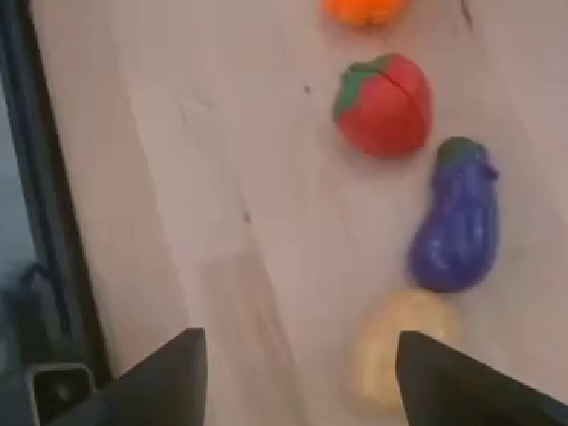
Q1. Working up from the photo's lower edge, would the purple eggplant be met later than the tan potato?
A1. yes

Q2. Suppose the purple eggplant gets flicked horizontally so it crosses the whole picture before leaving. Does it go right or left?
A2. left

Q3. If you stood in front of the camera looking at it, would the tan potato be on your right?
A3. no

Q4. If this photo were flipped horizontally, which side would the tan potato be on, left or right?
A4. left

